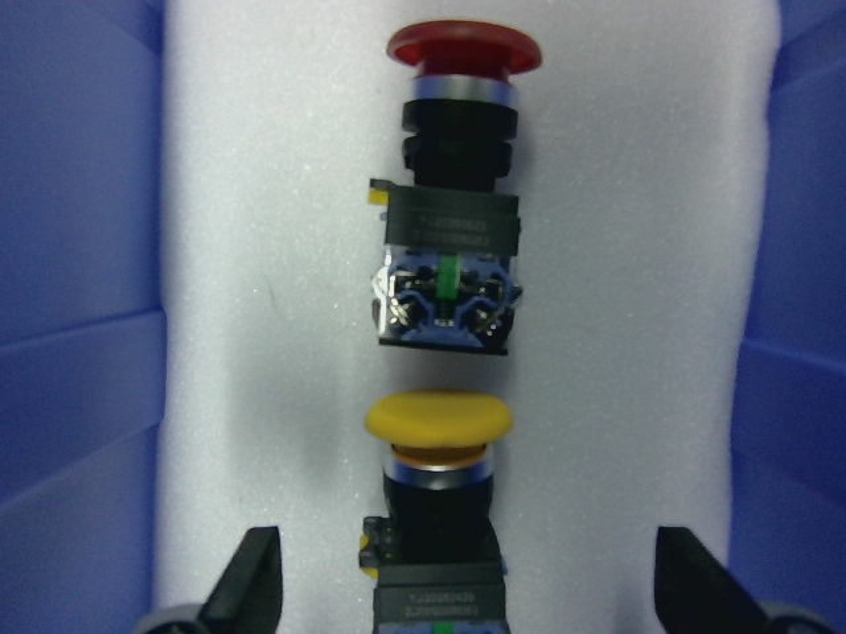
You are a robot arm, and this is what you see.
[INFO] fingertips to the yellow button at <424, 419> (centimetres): 3
